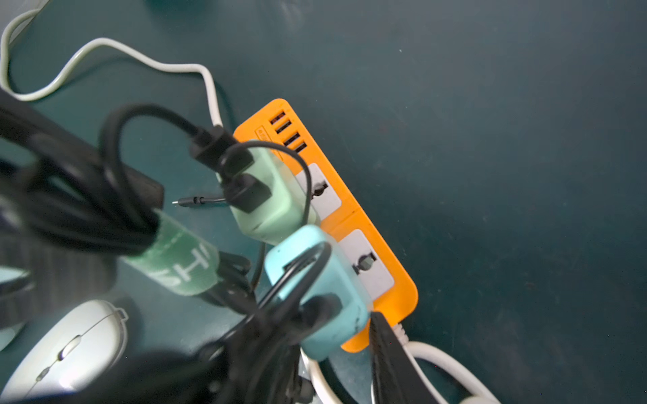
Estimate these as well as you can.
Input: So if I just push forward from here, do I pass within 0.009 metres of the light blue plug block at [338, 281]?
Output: no
